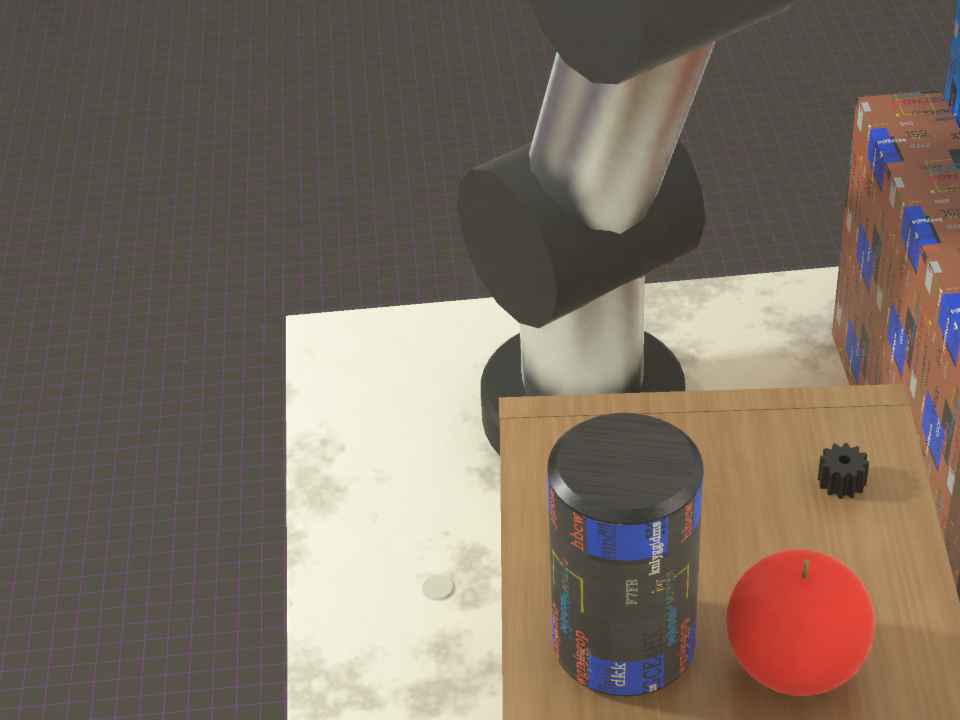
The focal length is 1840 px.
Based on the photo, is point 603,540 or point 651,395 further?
point 651,395

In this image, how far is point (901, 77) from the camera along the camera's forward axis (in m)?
3.153

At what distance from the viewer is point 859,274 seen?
119.8 cm

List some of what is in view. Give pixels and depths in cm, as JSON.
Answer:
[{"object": "gear", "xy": [843, 470], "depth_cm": 91.3}, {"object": "can", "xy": [624, 552], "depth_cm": 76.6}]

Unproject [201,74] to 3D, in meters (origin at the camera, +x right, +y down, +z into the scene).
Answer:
(-0.495, -0.508, 3.266)

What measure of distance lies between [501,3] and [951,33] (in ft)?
2.666

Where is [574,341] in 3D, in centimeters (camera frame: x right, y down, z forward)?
(5.9, -1.2, 114.7)

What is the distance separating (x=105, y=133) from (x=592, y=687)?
97.21 inches

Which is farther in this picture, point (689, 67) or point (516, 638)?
point (689, 67)

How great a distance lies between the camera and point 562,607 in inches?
32.04

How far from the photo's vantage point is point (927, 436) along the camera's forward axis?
107.2 centimetres

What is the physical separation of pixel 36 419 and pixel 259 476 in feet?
1.164

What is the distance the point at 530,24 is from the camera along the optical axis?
3.339 m

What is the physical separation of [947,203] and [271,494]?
5.025 feet

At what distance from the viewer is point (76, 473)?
8.284 feet

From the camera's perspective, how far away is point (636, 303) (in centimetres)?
115.0

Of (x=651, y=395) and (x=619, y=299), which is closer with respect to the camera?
(x=651, y=395)

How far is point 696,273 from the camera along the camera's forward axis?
2.784 metres
